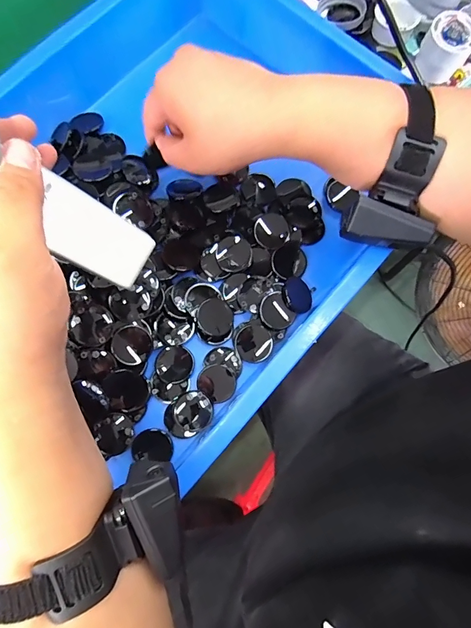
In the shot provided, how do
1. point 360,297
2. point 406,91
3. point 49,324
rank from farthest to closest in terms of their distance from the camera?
point 360,297
point 406,91
point 49,324

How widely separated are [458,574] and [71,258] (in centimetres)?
28.6

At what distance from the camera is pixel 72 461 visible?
21.5 centimetres

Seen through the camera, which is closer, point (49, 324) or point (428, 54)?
point (49, 324)

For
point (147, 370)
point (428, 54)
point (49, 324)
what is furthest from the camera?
point (428, 54)

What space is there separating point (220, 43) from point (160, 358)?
39.4 cm

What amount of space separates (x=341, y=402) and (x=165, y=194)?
12.63 inches

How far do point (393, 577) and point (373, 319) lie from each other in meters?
1.04

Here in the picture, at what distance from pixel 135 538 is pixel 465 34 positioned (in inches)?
23.16

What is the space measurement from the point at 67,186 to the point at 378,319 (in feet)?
3.68

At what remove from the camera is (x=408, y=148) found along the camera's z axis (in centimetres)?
28.2

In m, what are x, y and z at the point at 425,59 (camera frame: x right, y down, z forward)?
(0.224, -0.300, 0.460)

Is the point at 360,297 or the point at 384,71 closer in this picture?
the point at 384,71

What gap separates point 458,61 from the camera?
0.44 metres

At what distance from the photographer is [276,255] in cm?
39.8

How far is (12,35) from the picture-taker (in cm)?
59.9

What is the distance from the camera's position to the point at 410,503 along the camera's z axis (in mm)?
283

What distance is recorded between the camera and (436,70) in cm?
45.6

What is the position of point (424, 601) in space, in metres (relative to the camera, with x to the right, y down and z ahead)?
(0.104, 0.159, 0.207)

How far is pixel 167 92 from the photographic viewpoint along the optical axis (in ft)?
0.96

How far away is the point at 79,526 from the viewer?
0.21 meters

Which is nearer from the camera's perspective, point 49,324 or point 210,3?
point 49,324

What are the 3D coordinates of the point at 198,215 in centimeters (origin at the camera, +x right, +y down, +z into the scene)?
(-3.9, -10.5, 41.7)
